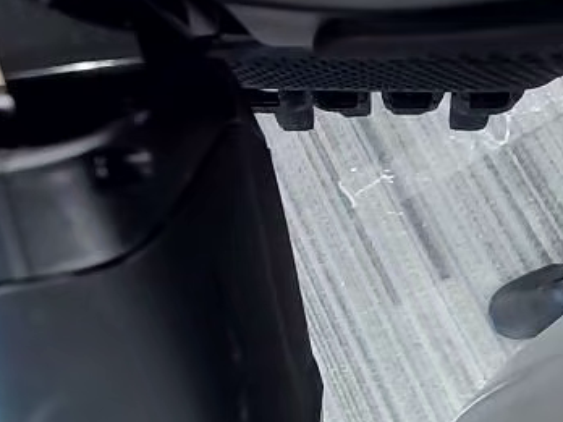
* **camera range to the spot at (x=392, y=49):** 6.9 centimeters
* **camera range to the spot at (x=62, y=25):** 5.2 centimeters
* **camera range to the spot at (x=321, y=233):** 64.1 centimeters
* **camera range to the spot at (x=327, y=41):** 6.7 centimeters
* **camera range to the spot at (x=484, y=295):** 55.3 centimeters
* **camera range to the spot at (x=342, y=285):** 62.4 centimeters
